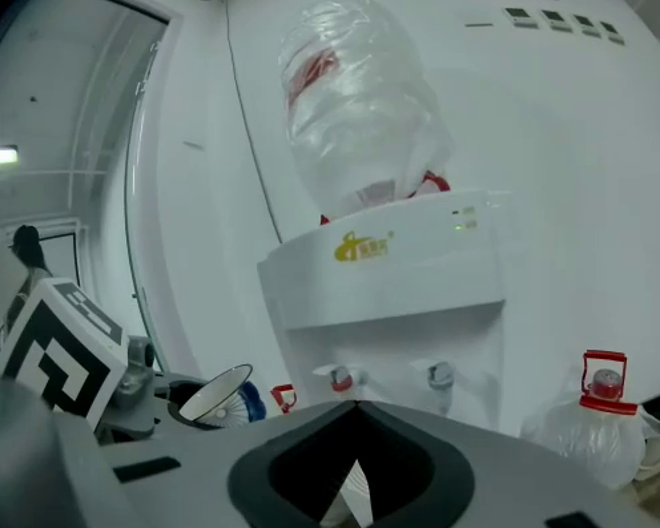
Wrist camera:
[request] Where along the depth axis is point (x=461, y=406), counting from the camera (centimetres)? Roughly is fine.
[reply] 18
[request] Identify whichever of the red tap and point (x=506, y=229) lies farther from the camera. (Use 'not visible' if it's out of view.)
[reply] red tap
